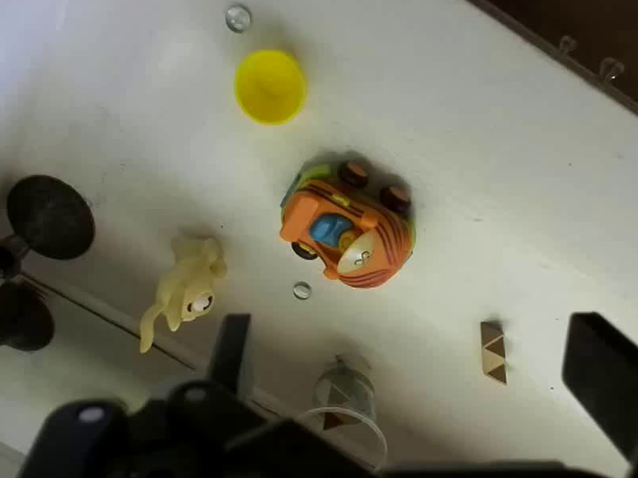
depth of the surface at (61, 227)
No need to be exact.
62 cm.
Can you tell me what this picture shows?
A view past a dark gripper of a white surface with toys and small items scattered on it, including a bright yellow round container, a clear cup and clear glass-like pieces.
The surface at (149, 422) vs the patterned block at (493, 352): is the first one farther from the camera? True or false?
False.
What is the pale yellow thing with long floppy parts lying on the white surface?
It looks like a small toy animal figure.
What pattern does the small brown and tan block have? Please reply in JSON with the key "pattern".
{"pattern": "triangles"}
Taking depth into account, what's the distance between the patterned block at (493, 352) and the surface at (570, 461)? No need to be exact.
19 cm.
